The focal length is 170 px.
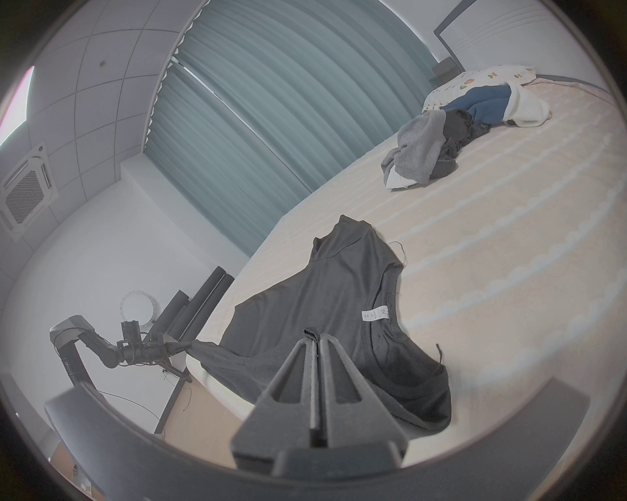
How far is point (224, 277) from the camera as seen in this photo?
2373 millimetres

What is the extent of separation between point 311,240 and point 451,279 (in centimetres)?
46.3

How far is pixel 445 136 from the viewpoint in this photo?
0.285 m

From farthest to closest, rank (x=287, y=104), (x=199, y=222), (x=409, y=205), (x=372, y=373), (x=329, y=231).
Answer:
(x=199, y=222) > (x=287, y=104) > (x=329, y=231) > (x=409, y=205) > (x=372, y=373)

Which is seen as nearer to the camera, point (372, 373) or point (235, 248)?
point (372, 373)

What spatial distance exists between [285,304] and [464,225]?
37.7cm

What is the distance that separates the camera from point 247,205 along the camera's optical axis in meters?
2.145

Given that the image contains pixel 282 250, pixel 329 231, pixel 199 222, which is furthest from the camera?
pixel 199 222

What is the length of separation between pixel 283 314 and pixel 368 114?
161.5 cm

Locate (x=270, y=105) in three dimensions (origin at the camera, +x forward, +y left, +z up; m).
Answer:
(1.282, 0.405, 1.382)

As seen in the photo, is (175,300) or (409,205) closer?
(409,205)

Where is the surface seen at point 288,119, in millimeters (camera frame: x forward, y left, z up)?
(1347, 235, 1245)

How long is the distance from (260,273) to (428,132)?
2.618ft

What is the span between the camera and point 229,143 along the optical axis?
62.88 inches

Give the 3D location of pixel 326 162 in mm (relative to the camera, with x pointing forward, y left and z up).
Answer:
(1535, -130, 862)

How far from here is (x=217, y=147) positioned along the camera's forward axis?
1.644 metres

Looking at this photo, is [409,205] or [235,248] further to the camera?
[235,248]

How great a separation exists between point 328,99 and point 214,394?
1922 mm

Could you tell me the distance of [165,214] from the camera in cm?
203.1

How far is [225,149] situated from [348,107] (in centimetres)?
141.2

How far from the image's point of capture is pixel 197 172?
191.5 centimetres

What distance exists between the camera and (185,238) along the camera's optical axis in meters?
2.172

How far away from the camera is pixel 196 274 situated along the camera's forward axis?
2.165 metres
